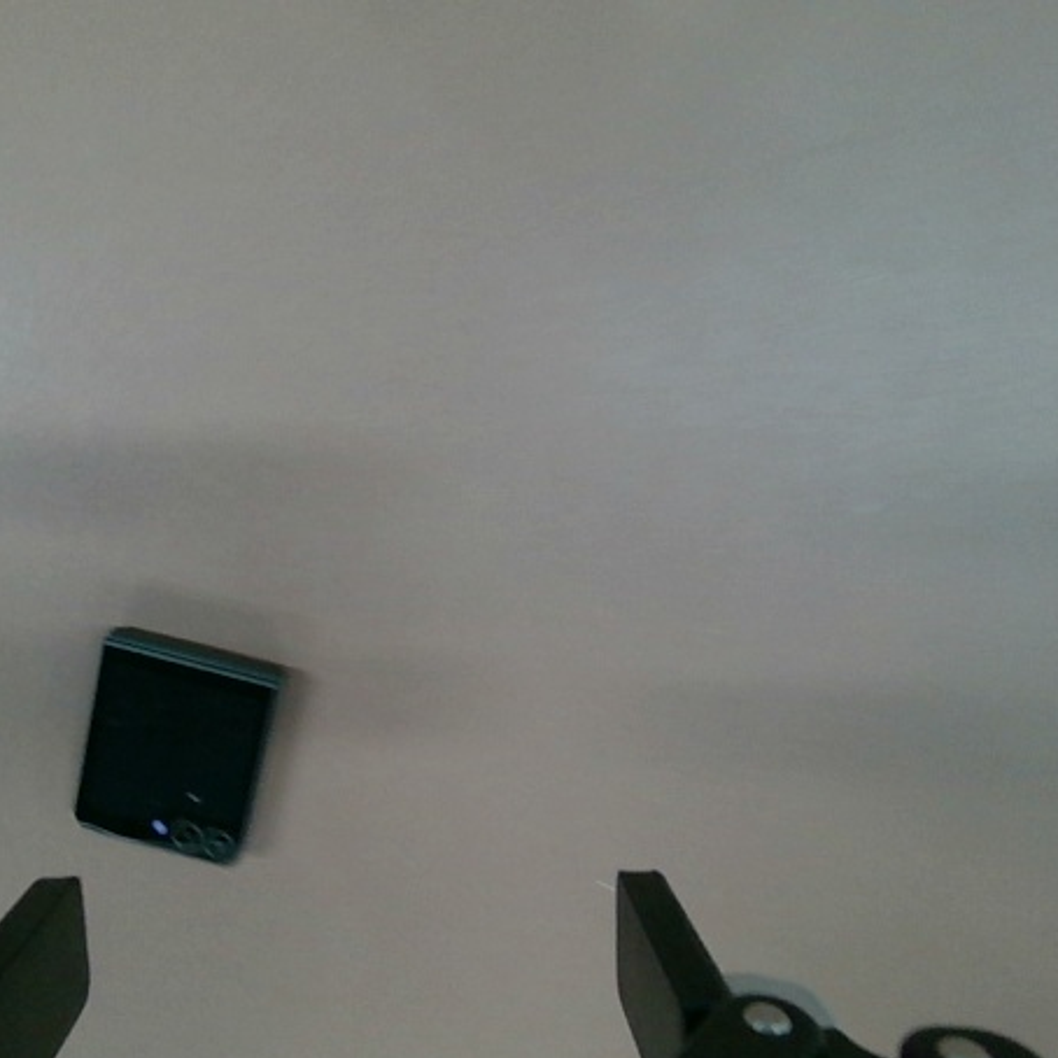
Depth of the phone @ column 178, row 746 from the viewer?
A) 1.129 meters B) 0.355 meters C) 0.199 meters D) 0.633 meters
B)
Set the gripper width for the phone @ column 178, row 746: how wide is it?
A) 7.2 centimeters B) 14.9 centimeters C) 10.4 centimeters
A)
